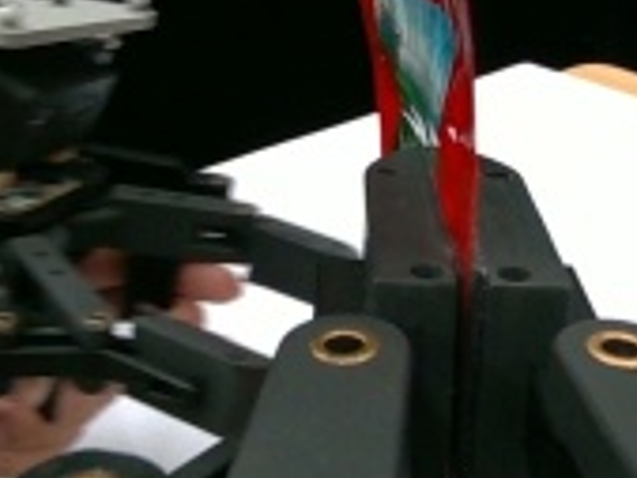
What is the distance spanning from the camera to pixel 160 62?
1.170m

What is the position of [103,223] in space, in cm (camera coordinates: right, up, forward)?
(-6.6, 0.5, 25.8)

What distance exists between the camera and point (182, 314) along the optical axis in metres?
0.290

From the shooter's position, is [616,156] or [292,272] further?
[616,156]

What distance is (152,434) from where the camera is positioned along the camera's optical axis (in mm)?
370

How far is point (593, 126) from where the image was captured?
1.894 ft

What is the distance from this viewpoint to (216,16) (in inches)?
46.88

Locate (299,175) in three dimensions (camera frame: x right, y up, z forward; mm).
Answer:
(-12, 45, 572)

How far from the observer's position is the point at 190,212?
0.865 feet

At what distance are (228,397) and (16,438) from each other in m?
0.103

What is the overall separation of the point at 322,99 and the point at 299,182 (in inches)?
31.86

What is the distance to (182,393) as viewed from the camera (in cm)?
20.0

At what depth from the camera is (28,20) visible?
222mm

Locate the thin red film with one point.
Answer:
[416, 20]

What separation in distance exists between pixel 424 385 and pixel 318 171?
0.494 metres

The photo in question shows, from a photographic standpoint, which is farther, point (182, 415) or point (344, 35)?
point (344, 35)

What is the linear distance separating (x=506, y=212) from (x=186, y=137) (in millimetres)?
1171

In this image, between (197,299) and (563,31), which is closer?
(197,299)
